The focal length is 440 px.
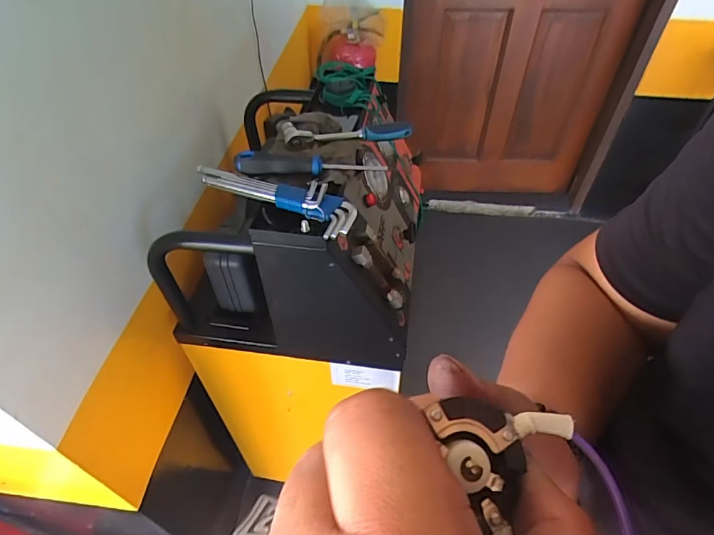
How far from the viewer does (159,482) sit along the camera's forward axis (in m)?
1.063

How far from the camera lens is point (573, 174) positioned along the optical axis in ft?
6.173

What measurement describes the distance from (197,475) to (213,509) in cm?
9.7

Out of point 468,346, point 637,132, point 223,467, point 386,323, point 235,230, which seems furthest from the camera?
point 468,346

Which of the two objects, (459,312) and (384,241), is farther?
(459,312)

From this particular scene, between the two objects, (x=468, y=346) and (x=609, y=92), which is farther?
(x=468, y=346)

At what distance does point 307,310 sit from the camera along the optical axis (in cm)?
59.7

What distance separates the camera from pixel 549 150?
1852 mm

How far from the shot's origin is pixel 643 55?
1499 millimetres

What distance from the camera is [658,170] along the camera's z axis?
6.098 feet

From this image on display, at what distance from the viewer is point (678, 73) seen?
55.51 inches

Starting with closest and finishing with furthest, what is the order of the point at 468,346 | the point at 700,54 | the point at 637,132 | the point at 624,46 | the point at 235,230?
1. the point at 235,230
2. the point at 700,54
3. the point at 624,46
4. the point at 637,132
5. the point at 468,346

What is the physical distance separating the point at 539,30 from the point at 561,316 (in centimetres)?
157.7

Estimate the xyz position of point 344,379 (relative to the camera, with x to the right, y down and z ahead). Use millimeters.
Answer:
(-21, 183, 718)

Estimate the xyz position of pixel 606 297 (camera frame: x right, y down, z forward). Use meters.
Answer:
(0.189, 0.022, 0.334)

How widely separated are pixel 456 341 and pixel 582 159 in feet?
3.159

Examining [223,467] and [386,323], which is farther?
[223,467]

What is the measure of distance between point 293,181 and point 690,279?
41.6 cm

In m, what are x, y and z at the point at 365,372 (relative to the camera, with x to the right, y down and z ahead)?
(0.013, 0.165, 0.694)

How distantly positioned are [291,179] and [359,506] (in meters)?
0.499

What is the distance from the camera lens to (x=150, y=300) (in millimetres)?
652

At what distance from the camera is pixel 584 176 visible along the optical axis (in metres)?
1.849

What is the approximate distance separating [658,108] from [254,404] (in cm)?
178.2
